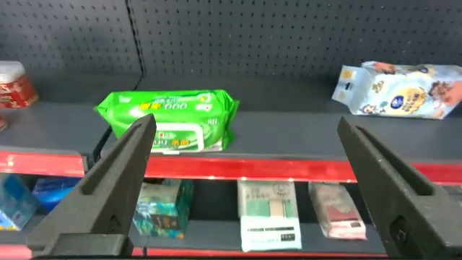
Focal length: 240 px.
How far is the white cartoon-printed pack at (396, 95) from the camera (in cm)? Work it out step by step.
Real size ≈ 10.7 cm
Edge pixels: (396, 116), (398, 65)
Size in the image = √((398 − 396)² + (116 − 65)²) = 51 px
Depth = focal length × real size / size in the image = 240 × 10.7 / 51 = 50.4 cm
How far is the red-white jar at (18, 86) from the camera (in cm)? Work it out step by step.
Real size ≈ 9.5 cm
Edge pixels: (18, 62), (18, 107)
Size in the image = 107 − 62 = 45 px
Depth = focal length × real size / size in the image = 240 × 9.5 / 45 = 50.7 cm
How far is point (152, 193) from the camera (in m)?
0.595
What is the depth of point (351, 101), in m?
0.535
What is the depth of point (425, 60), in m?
0.634
